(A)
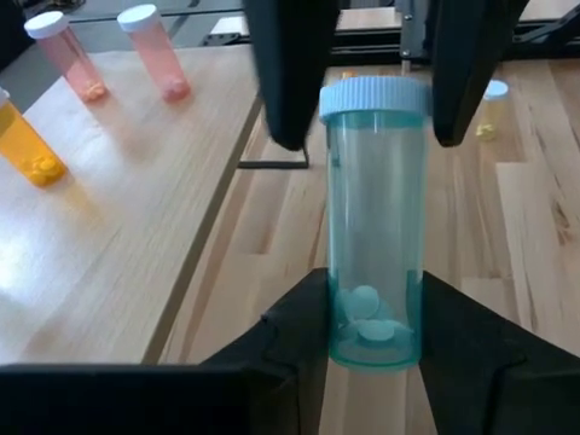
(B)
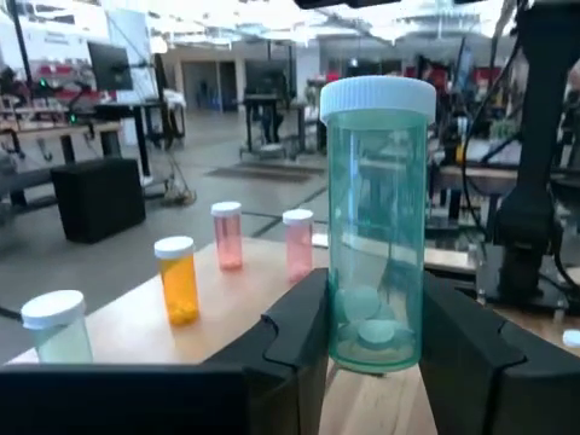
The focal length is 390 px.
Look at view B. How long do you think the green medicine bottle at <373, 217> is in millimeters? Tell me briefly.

around 67 mm

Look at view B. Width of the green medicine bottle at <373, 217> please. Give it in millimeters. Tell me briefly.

23 mm

